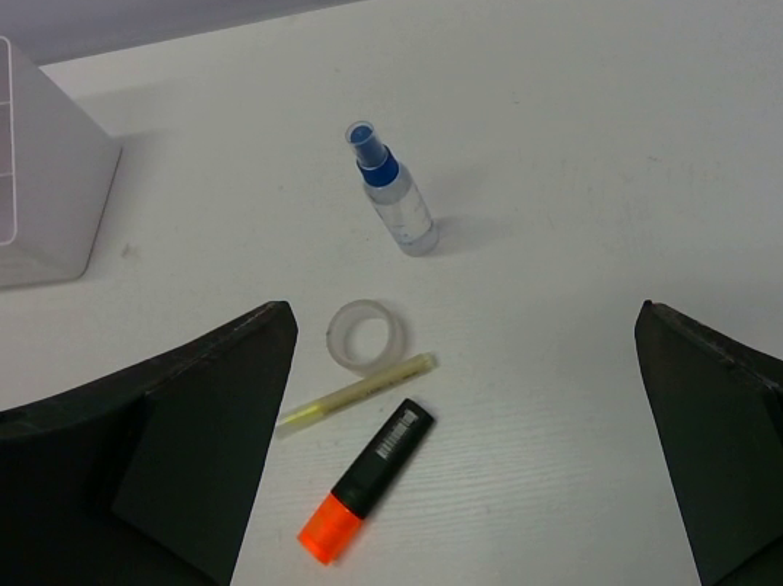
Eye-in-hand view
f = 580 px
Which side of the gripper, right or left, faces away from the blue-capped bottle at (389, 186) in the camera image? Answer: Right
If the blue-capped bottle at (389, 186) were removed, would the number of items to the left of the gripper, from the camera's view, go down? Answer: Yes
